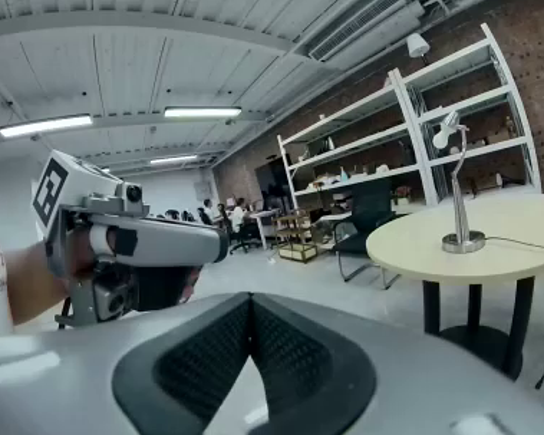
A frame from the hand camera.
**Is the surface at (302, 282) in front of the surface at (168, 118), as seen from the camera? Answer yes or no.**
yes

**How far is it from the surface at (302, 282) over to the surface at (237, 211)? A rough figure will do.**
around 2.4 meters

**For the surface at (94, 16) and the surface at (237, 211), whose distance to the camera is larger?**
the surface at (237, 211)

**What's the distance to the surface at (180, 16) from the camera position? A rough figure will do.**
around 1.3 meters

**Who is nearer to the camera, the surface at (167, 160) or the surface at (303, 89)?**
the surface at (303, 89)

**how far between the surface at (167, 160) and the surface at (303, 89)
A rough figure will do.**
around 3.4 meters

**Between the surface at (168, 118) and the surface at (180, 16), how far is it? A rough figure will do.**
around 2.0 meters

